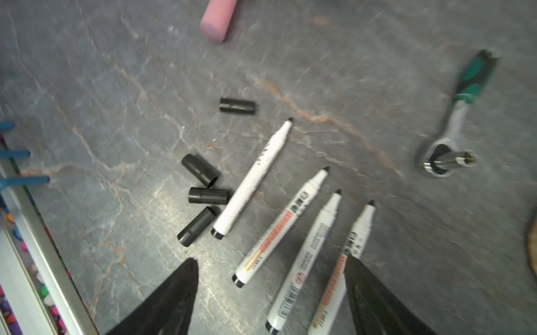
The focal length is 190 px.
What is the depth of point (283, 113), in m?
0.196
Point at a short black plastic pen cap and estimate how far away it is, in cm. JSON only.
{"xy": [189, 234], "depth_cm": 16.1}
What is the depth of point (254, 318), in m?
0.162
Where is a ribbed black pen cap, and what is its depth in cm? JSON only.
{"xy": [200, 196], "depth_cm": 16.7}
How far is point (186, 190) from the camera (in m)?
0.179
